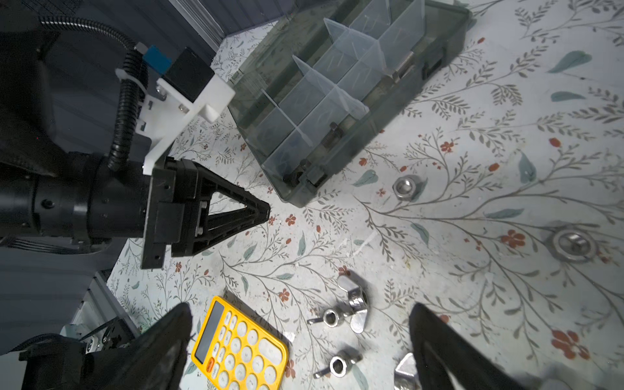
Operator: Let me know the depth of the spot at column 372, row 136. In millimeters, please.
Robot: Roughly 294mm from the viewpoint.
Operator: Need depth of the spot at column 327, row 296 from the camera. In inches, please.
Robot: Close to 10.4in.
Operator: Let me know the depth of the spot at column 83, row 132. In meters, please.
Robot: 0.516m or so.
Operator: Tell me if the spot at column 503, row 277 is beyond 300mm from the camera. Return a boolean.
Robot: False
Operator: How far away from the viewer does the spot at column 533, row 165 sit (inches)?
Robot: It's roughly 8.2in from the lens.
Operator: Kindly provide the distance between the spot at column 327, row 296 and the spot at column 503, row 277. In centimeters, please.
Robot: That's roughly 17.0cm.
